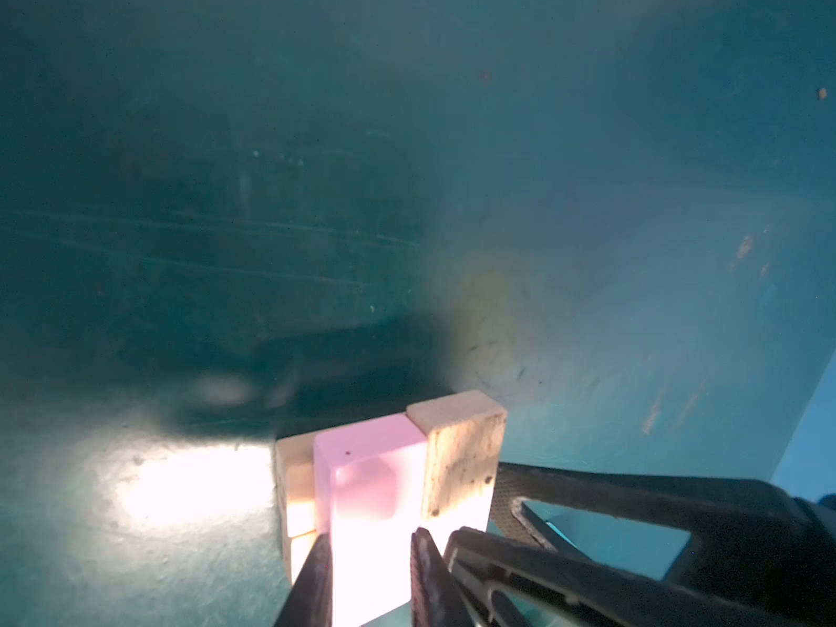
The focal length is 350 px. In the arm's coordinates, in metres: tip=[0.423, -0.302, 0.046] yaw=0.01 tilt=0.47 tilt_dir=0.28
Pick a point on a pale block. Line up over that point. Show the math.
Pale block: at (369, 454)
Going straight down, the gripper lands at: (362, 530)
Gap right in the picture ≈ 0.002 m
Gap up in the picture ≈ 0.022 m
Picture right, in the arm's axes = (cos(yaw), sin(yaw)) = (cos(0.01), sin(0.01)) = (1.000, 0.010)
Picture up, in the arm's axes = (-sin(yaw), cos(yaw)) = (-0.010, 1.000)
Move = gap right · picture right + gap up · picture up = 0.002 · (1.000, 0.010) + 0.022 · (-0.010, 1.000) = (0.002, 0.022) m
Target = tip + move = (0.423, -0.302) + (0.002, 0.022) = (0.425, -0.280) m
Distance to move = √(0.002² + 0.022²) = 0.022 m
Lined up before the move (within 0.02 m)? 0.022 ≥ 0.02, so no
